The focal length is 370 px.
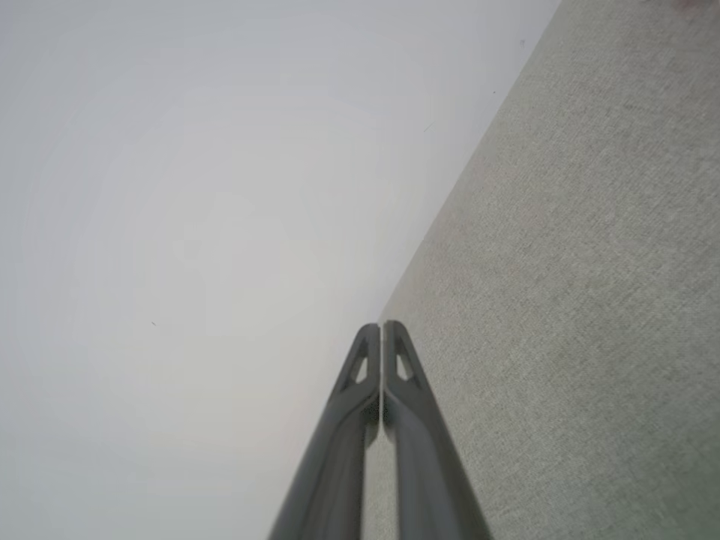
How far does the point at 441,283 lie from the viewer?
31.3 centimetres

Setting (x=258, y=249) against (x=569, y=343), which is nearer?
(x=569, y=343)

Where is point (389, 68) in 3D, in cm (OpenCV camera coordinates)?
(4.0, -27.2, 49.0)

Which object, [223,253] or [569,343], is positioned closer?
[569,343]

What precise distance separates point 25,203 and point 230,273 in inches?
11.14

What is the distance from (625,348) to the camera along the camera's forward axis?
146mm

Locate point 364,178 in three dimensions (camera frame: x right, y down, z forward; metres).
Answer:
(0.007, -0.138, 0.554)

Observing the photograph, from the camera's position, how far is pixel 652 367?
135mm

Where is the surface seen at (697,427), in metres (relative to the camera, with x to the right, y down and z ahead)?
(0.114, 0.053, 0.116)

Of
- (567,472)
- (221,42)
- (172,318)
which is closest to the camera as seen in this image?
(567,472)

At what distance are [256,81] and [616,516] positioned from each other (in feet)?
1.703

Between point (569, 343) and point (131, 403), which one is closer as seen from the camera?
point (569, 343)

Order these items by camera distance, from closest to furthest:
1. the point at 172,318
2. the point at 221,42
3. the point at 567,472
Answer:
the point at 567,472 < the point at 221,42 < the point at 172,318

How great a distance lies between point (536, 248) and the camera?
0.212 meters

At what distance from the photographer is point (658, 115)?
0.536 ft

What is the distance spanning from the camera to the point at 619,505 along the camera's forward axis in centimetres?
13.2

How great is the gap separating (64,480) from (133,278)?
0.445 m

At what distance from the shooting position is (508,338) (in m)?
0.211

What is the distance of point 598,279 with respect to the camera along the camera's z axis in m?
0.167

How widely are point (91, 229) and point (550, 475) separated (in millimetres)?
621

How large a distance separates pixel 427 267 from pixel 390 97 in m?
0.283

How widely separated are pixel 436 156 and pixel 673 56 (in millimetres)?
400

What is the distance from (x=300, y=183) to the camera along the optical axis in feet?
1.719
